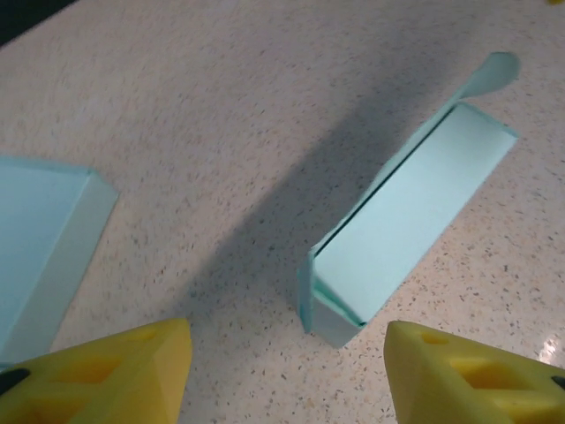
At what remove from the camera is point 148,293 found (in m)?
0.274

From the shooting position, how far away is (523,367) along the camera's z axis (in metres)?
0.066

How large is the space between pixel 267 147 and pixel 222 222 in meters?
0.087

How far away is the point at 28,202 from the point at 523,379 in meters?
0.324

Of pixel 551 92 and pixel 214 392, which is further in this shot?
pixel 551 92

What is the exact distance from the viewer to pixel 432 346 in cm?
7.4

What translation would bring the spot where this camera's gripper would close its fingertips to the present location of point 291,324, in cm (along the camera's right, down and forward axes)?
(0.6, 5.0, 16.3)

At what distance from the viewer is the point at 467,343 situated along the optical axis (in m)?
0.075

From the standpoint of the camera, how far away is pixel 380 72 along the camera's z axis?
0.372 meters

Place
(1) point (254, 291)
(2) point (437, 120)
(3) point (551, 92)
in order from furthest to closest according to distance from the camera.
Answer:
1. (3) point (551, 92)
2. (1) point (254, 291)
3. (2) point (437, 120)

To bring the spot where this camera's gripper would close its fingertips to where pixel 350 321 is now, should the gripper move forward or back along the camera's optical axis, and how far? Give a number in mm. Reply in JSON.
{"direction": "forward", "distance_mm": 69}

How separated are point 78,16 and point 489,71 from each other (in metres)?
0.505

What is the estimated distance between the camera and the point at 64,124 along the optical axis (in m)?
0.364

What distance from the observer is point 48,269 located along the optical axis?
0.248 m

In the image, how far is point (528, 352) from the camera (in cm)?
23.8

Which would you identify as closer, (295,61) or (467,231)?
(467,231)

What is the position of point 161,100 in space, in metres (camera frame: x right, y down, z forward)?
(-0.131, -0.121, 0.372)

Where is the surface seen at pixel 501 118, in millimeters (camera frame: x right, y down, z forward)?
(215, -91, 333)

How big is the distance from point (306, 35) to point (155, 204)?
267 mm

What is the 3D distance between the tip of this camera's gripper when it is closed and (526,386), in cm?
5.3

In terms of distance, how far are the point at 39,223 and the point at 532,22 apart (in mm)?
546

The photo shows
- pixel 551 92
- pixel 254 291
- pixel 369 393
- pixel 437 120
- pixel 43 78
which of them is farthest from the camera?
pixel 43 78

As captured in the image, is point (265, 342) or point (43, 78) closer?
point (265, 342)

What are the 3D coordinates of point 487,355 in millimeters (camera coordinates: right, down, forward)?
(42, 30, 70)

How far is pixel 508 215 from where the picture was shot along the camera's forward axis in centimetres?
28.6

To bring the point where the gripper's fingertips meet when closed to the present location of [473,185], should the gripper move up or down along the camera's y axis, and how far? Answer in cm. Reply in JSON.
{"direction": "up", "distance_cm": 4.8}

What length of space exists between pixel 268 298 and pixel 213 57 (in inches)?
11.35
